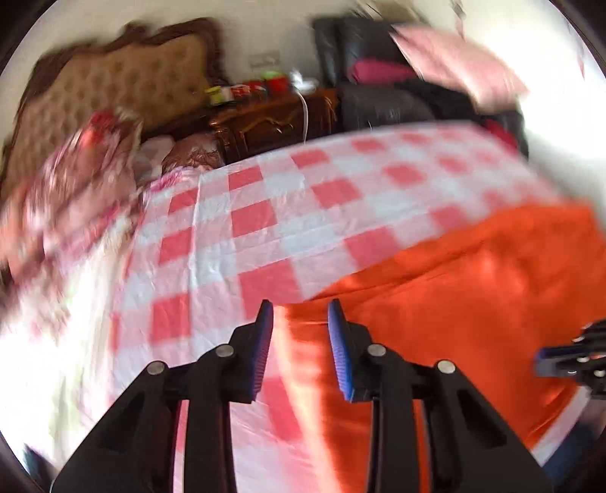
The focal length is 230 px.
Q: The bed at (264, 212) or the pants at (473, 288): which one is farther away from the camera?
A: It would be the bed.
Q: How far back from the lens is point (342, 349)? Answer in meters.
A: Looks like 0.085 meters.
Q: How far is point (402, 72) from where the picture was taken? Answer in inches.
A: The depth is 28.7 inches.
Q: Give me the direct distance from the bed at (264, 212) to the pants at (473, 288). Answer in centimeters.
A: The distance is about 25.6 centimeters.
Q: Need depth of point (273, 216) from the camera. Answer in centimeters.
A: It's roughly 29.0 centimeters from the lens.
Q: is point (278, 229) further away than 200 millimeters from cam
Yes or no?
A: Yes
